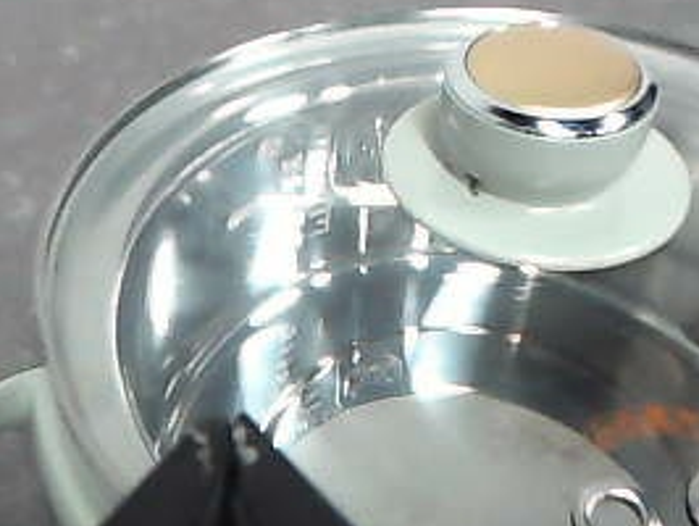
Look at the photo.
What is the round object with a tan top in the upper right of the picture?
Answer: A lid knob
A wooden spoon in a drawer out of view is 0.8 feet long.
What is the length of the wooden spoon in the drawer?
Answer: The wooden spoon is 0.8 feet long.
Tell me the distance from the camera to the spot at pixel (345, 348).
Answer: 42.5 cm
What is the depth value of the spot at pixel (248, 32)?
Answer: 63.2 cm
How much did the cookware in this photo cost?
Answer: Can't tell from the photo
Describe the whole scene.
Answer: A pot with a clear, shiny lid sits on a grey surface, and the lid has a pale green knob with a tan top. Dark gripper tips reach in from the bottom edge. Through the lid, a pale rounded shape and a patch of orange can be seen.
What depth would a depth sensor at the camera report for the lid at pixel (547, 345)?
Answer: 42.6 cm
